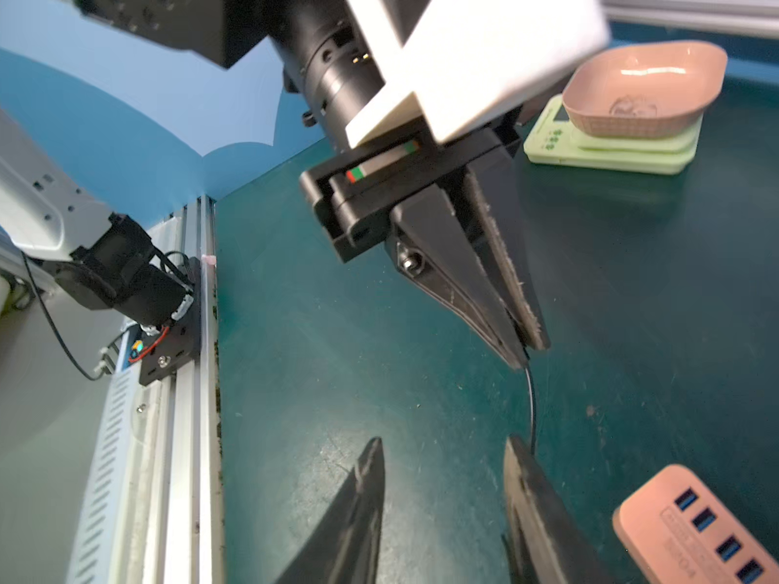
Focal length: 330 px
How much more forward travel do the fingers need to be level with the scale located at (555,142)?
Approximately 38.9 centimetres
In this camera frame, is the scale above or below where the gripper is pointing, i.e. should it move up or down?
Up
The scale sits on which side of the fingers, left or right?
Right
